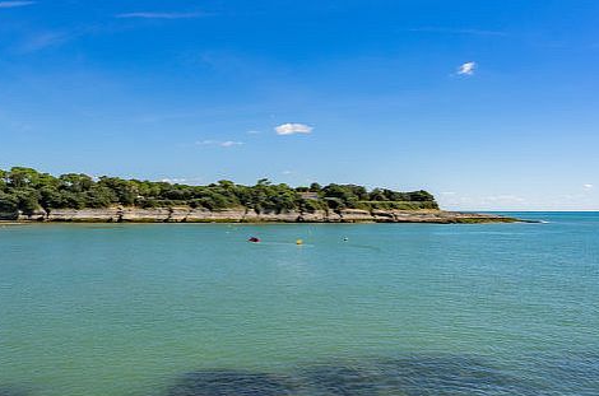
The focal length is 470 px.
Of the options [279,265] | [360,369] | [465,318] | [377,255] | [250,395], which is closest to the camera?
[250,395]

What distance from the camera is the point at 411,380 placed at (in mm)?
14899

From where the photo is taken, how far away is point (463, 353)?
59.0ft

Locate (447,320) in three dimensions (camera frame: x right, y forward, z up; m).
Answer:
(6.96, 23.25, -5.92)

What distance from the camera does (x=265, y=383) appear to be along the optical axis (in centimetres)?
1397

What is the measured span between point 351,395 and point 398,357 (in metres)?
4.25

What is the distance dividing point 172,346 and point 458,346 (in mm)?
10985

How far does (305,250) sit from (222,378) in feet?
148

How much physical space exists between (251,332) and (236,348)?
2.34 metres

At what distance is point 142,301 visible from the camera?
25.6 meters

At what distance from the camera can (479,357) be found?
693 inches

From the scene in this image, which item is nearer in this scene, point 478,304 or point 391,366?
point 391,366

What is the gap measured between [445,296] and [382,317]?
317 inches

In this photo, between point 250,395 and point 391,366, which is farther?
point 391,366

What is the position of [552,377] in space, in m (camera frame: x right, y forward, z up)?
(7.90, 15.71, -5.74)

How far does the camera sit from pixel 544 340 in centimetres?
2036

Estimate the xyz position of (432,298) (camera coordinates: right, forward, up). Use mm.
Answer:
(7742, 28828, -6062)

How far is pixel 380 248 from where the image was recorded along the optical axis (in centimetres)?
6165

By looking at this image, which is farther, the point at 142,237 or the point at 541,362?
the point at 142,237

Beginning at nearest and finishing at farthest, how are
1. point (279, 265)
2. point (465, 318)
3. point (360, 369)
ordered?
1. point (360, 369)
2. point (465, 318)
3. point (279, 265)

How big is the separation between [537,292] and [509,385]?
20037mm

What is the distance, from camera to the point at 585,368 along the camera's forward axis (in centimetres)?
1676

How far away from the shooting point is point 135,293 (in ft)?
91.1
